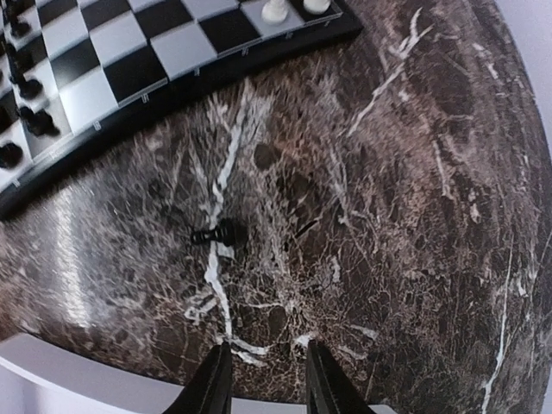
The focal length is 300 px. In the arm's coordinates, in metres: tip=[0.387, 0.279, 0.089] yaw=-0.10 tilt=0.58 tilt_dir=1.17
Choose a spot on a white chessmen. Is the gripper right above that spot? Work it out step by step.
White chessmen: pixel (274, 10)
Spot straight below the gripper: (246, 310)
Offset right in the picture ≈ 0.014 m
Offset up in the picture ≈ 0.184 m
Picture right, in the arm's axes = (cos(yaw), sin(yaw)) = (cos(-0.10), sin(-0.10)) = (0.995, -0.100)
Picture up, in the arm's axes = (-sin(yaw), cos(yaw)) = (0.100, 0.995)
Move = offset right × picture right + offset up × picture up = 0.014 × (0.995, -0.100) + 0.184 × (0.100, 0.995) = (0.032, 0.182) m
New position = tip + move = (0.387, 0.279) + (0.032, 0.182) = (0.419, 0.461) m
Length of the move = √(0.032² + 0.182²) = 0.185 m
Lined up (within 0.02 m)? 0.185 ≥ 0.02, so no
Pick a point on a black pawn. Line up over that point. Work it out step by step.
Black pawn: pixel (14, 153)
Spot straight below the gripper: (246, 310)
Offset right in the picture ≈ -0.146 m
Offset up in the picture ≈ 0.090 m
Picture right, in the arm's axes = (cos(yaw), sin(yaw)) = (cos(-0.10), sin(-0.10)) = (0.995, -0.100)
Picture up, in the arm's axes = (-sin(yaw), cos(yaw)) = (0.100, 0.995)
Move = offset right × picture right + offset up × picture up = -0.146 × (0.995, -0.100) + 0.090 × (0.100, 0.995) = (-0.136, 0.104) m
New position = tip + move = (0.387, 0.279) + (-0.136, 0.104) = (0.251, 0.383) m
Length of the move = √((-0.136)² + 0.104²) = 0.171 m
Lined up to begin with (within 0.02 m)? 0.171 ≥ 0.02, so no
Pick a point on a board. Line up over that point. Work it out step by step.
Board: pixel (116, 62)
Spot straight below the gripper: (246, 310)
Offset right in the picture ≈ -0.082 m
Offset up in the picture ≈ 0.146 m
Picture right, in the arm's axes = (cos(yaw), sin(yaw)) = (cos(-0.10), sin(-0.10)) = (0.995, -0.100)
Picture up, in the arm's axes = (-sin(yaw), cos(yaw)) = (0.100, 0.995)
Move = offset right × picture right + offset up × picture up = -0.082 × (0.995, -0.100) + 0.146 × (0.100, 0.995) = (-0.067, 0.153) m
New position = tip + move = (0.387, 0.279) + (-0.067, 0.153) = (0.320, 0.432) m
Length of the move = √((-0.067)² + 0.153²) = 0.167 m
Lined up to begin with (within 0.02 m)? 0.167 ≥ 0.02, so no
